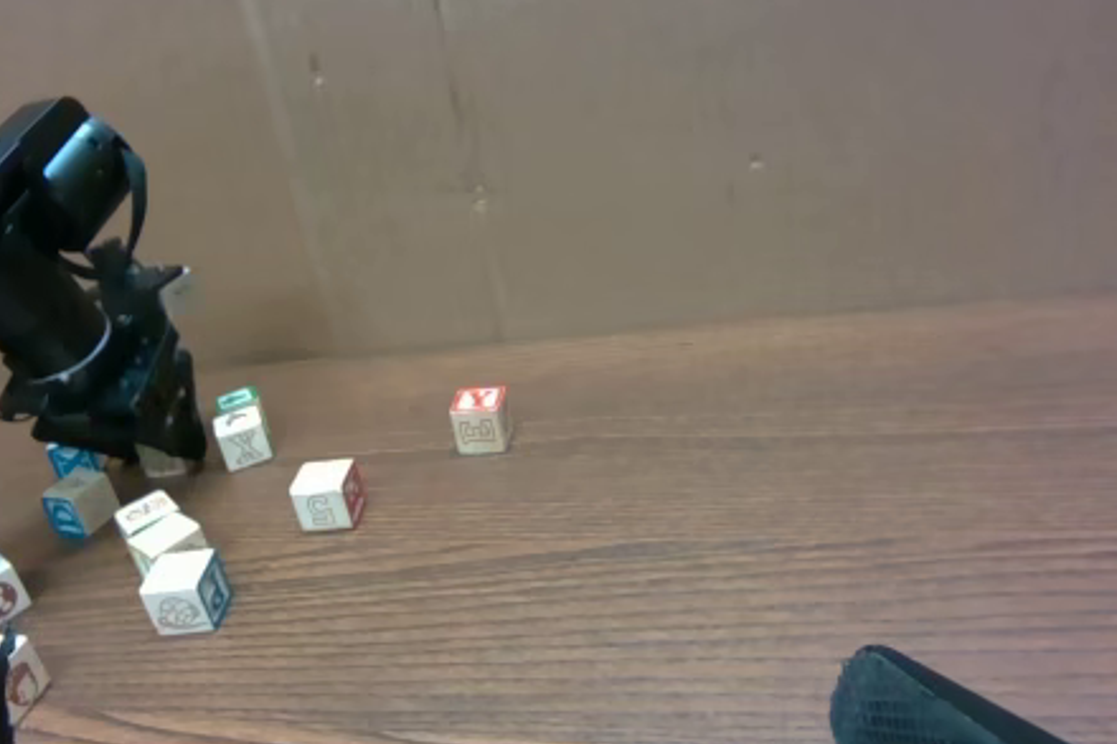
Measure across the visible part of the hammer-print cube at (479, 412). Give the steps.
True size: about 3.9 cm
Edge pixels: (475, 389), (486, 452)
Apparent size = sqrt((486 - 475)^2 + (452 - 389)^2) = 64 px
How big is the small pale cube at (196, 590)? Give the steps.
True size: about 4.1 cm
Edge pixels: (143, 597), (229, 587)
Apparent size = sqrt((229 - 143)^2 + (597 - 587)^2) = 87 px
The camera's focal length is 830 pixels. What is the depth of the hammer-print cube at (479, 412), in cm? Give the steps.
Distance from the camera = focal length * true size / apparent size = 830 * 3.9 / 64 = 50.6 cm
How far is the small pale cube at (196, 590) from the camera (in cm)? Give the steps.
Distance from the camera = focal length * true size / apparent size = 830 * 4.1 / 87 = 39.1 cm
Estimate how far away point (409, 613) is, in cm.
38.7
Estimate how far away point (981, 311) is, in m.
0.537
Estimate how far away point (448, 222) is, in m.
0.624
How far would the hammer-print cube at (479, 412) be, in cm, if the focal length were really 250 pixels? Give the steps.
Distance from the camera = focal length * true size / apparent size = 250 * 3.9 / 64 = 15.2 cm
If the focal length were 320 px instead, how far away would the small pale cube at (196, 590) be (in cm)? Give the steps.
Distance from the camera = focal length * true size / apparent size = 320 * 4.1 / 87 = 15.1 cm
